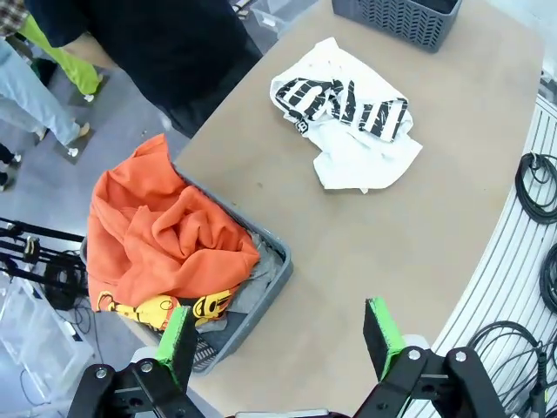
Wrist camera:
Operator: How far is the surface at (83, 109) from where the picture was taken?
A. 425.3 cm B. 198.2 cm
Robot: B
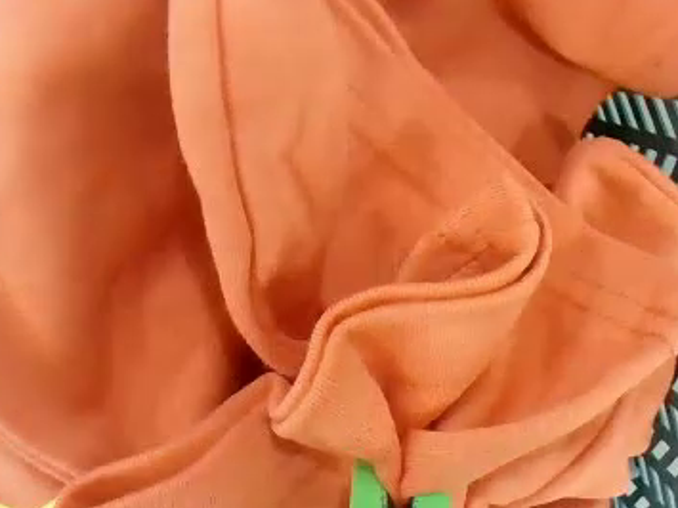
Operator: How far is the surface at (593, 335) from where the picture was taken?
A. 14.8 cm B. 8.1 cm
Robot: A
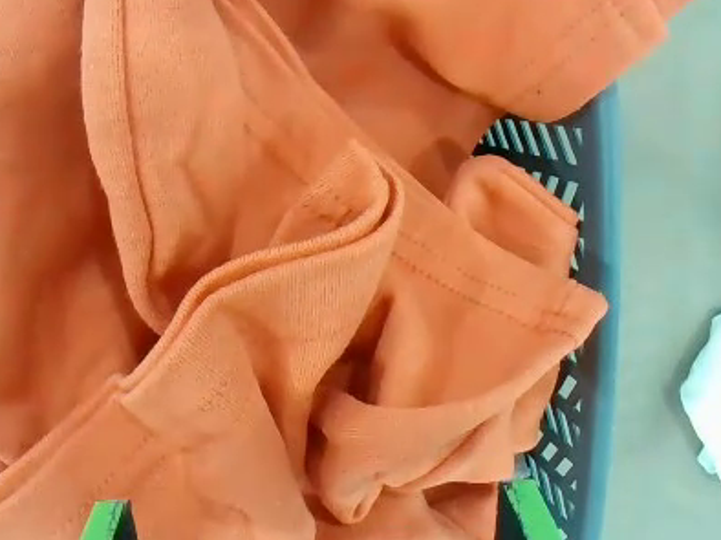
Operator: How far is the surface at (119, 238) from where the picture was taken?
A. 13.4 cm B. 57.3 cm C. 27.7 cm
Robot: A
